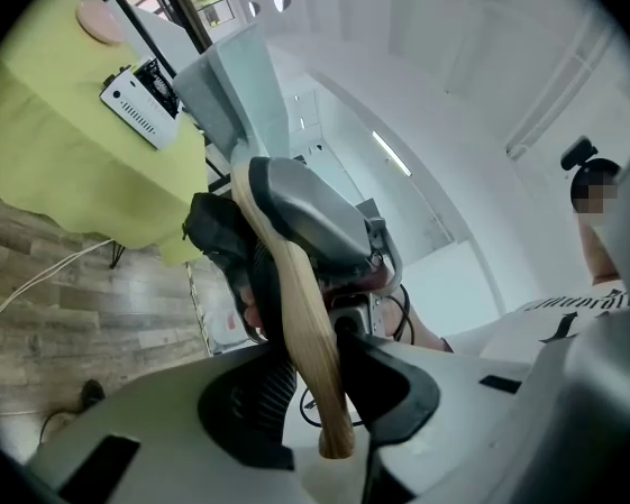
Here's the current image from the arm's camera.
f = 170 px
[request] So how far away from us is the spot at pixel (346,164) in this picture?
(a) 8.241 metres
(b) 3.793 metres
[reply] (b) 3.793 metres
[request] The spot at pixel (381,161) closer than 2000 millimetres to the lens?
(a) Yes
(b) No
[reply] (b) No
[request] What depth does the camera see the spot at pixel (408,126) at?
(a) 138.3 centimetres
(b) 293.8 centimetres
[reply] (a) 138.3 centimetres
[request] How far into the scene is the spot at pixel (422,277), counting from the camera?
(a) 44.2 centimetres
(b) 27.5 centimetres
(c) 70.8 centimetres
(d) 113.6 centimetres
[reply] (d) 113.6 centimetres
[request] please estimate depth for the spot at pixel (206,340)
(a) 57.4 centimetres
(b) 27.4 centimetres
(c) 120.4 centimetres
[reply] (c) 120.4 centimetres
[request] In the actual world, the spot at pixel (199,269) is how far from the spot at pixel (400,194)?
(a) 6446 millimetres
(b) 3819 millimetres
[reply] (b) 3819 millimetres
